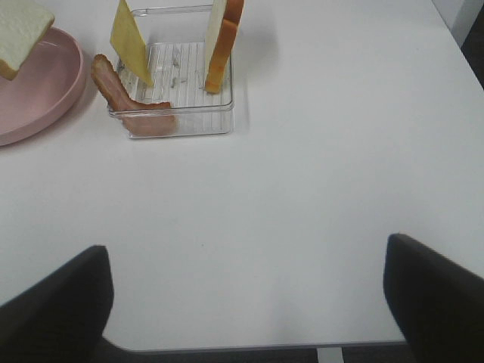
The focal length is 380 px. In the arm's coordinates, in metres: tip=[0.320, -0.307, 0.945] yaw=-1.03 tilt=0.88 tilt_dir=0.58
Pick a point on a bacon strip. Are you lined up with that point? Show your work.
Bacon strip: pixel (144, 126)
Spot straight below the gripper: (247, 337)
Error right in the picture ≈ -0.113 m
Error up in the picture ≈ 0.215 m
Picture right, in the arm's axes = (cos(yaw), sin(yaw)) = (cos(-1.03), sin(-1.03)) = (0.515, -0.857)
Picture up, in the arm's axes = (-sin(yaw), cos(yaw)) = (0.857, 0.515)
Move = error right × picture right + error up × picture up = -0.113 × (0.515, -0.857) + 0.215 × (0.857, 0.515) = (0.126, 0.208) m
New position = tip + move = (0.320, -0.307) + (0.126, 0.208) = (0.446, -0.099) m
Distance to move = √(0.126² + 0.208²) = 0.243 m
Lined up (within 0.02 m)? 0.243 ≥ 0.02, so no
